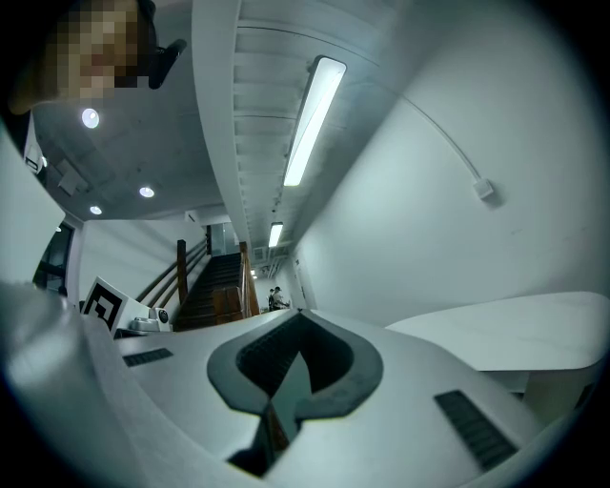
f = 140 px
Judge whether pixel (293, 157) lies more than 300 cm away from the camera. no
